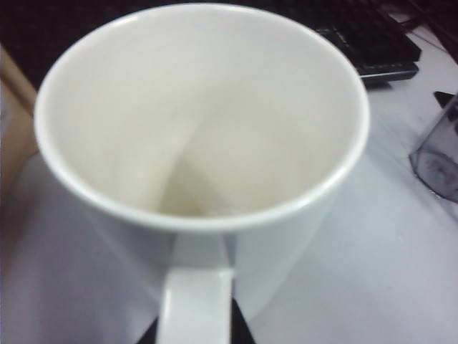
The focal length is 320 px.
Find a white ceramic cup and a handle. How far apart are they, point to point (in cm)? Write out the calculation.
White ceramic cup: at (200, 114), depth ~ 14.3 cm
Handle: at (194, 302), depth ~ 8.2 cm
Offset in the image plane ~ 5.9 cm
Depth offset = 14.3 - 8.2 = 6.1 cm
Total distance = sqrt(offset in the image plane**2 + depth offset**2) = sqrt(5.9**2 + 6.1**2) = 8.5 cm
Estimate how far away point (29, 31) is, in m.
0.218
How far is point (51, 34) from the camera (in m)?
0.221
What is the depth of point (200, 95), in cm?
13.7
